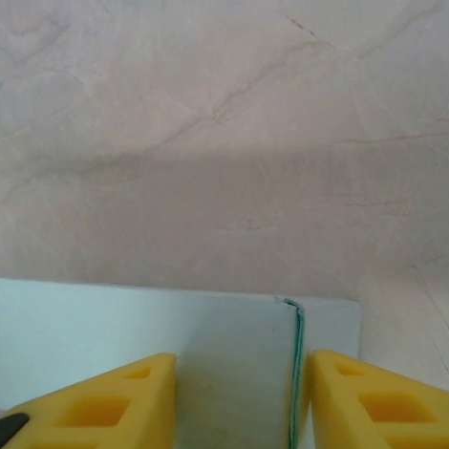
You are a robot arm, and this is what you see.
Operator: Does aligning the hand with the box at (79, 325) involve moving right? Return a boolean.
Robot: false
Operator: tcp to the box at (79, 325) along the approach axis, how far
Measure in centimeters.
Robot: 1.9 centimeters more.
